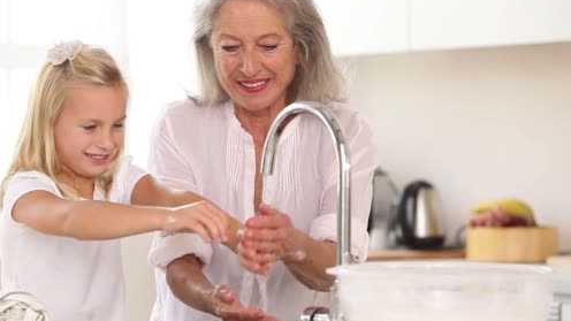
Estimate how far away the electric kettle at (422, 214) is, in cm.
378.5
